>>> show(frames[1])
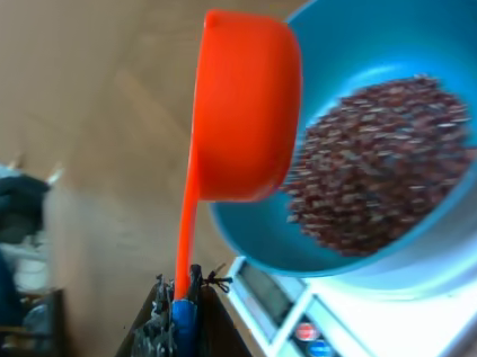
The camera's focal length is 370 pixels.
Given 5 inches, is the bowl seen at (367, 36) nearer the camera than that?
no
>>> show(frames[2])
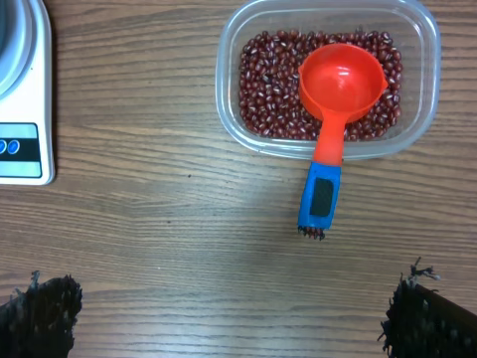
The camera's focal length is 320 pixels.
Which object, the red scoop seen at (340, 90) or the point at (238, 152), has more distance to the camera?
point at (238, 152)
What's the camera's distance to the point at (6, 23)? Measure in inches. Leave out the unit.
11.1
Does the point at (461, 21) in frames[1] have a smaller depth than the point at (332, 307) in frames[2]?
yes
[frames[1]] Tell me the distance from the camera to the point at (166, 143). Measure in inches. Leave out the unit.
21.1
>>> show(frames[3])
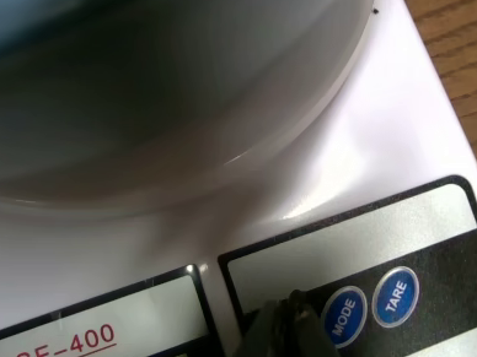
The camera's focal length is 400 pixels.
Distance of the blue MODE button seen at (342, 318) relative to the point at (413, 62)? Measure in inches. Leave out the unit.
2.8
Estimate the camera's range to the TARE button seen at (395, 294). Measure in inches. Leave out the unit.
3.8
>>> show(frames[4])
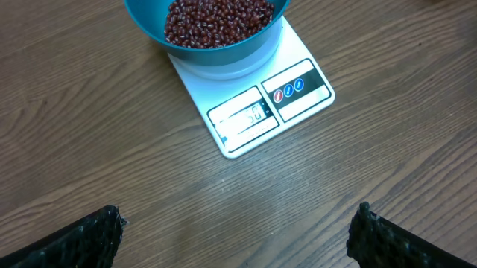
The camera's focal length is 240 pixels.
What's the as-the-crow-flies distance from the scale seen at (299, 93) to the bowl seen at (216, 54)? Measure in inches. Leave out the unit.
4.5
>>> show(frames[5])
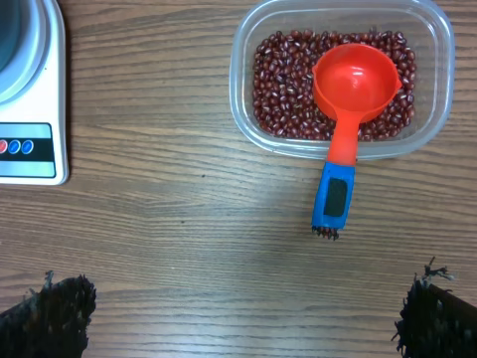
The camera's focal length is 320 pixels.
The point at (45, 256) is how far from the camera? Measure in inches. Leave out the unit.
13.9
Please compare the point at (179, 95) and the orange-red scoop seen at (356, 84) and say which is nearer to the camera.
orange-red scoop seen at (356, 84)
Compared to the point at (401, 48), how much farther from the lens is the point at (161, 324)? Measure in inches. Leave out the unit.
3.2
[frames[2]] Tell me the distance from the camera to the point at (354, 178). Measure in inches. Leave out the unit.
12.0
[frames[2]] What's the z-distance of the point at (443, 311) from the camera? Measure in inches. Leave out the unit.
2.9
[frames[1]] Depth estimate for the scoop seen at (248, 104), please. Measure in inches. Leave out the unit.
4.0
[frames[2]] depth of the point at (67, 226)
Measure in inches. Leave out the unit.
13.3
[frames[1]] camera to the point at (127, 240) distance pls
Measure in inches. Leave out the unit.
20.1
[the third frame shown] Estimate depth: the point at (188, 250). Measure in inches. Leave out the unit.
3.9
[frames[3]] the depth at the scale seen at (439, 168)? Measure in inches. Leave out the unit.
3.9
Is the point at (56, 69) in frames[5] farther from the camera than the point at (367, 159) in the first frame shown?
yes
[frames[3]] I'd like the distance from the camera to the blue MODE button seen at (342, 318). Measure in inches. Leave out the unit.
3.8
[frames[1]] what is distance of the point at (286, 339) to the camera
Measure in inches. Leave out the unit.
10.2
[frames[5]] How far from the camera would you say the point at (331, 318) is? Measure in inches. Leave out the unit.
12.2
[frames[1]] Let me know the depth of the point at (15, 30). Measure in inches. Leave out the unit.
29.1
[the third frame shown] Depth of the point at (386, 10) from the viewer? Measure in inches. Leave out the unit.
4.3
